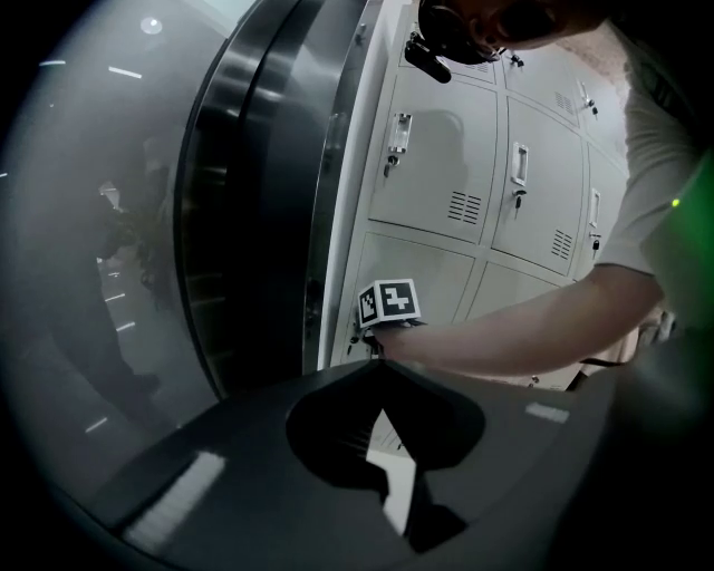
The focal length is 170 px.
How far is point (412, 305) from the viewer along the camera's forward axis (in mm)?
255

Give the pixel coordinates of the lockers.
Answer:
[446, 167]

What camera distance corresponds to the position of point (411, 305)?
25.5cm
